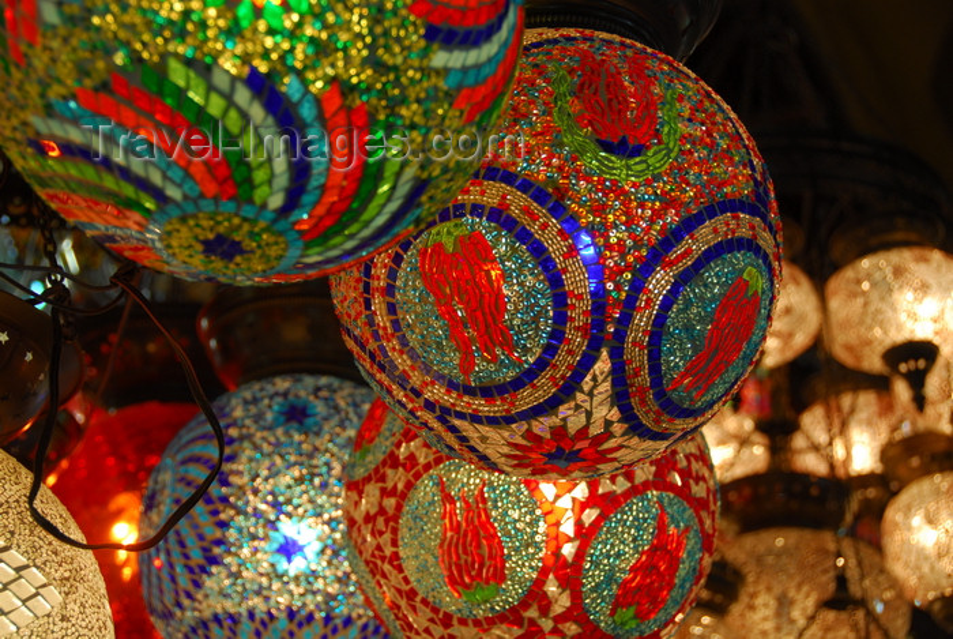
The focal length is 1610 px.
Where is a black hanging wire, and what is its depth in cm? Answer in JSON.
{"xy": [49, 423], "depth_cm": 85.0}
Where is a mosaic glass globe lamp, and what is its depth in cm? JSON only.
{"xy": [580, 270], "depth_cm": 87.0}
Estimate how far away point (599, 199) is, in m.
0.87
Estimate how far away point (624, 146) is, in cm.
88.6
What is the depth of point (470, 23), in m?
0.73
